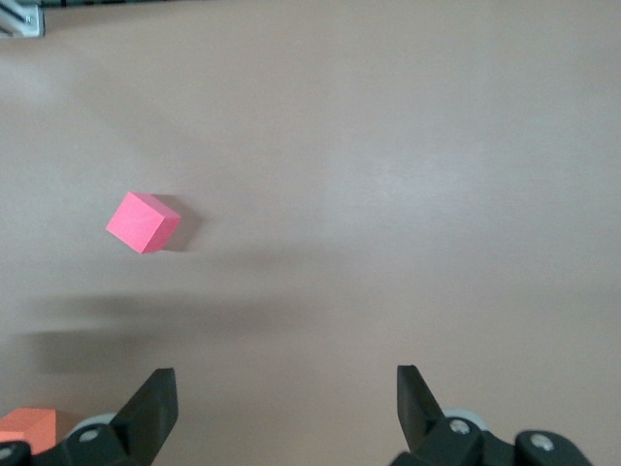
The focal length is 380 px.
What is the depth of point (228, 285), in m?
0.543
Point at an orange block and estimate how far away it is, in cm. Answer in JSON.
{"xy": [29, 424], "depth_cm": 52.9}
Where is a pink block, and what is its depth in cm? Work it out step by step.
Position in the image: (143, 222)
Endpoints: (120, 206), (167, 239)
Span in the image = √((167 - 120)² + (239 - 206)²) = 57 px
True span ≈ 7.8 cm
Distance from the camera = focal length · true span / span in the image = 380 · 7.8 / 57 = 52.0 cm
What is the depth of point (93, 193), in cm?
54.7
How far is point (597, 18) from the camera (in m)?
0.490
